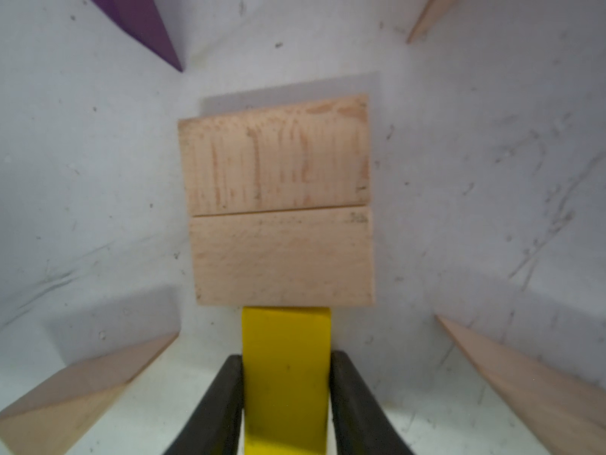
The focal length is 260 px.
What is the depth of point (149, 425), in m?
0.118
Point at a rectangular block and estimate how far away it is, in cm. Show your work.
Position in the image: (295, 258)
Opposite edges: (193, 264), (372, 255)
Size in pixels = √((372 − 193)² + (264 − 255)²) = 179 px
Real size ≈ 5.9 cm
Distance = focal length × real size / size in pixels = 260 × 5.9 / 179 = 8.6 cm
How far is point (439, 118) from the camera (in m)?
0.083
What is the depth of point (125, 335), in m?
0.114
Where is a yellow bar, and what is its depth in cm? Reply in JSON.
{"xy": [285, 334], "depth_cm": 8.4}
